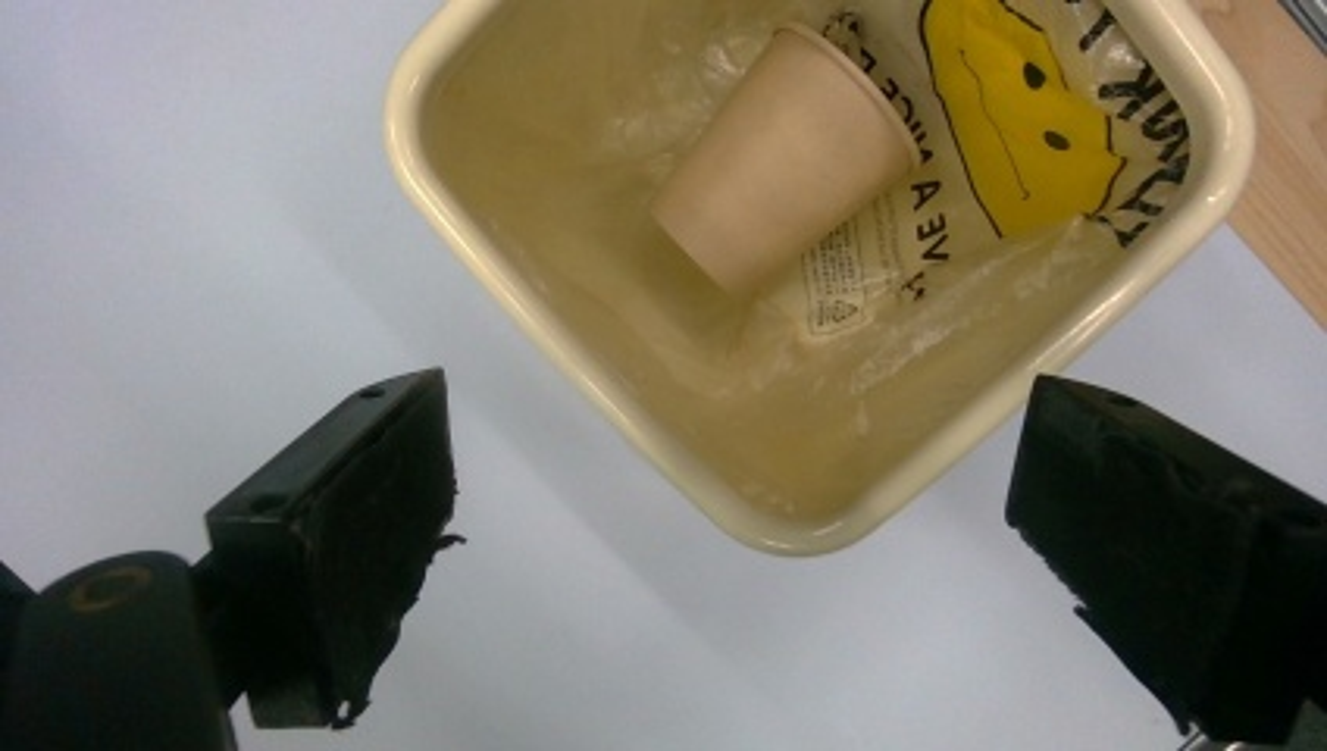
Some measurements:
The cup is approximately 80 mm in width.
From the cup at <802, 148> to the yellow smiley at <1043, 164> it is 75 mm.
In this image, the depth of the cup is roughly 228 mm.
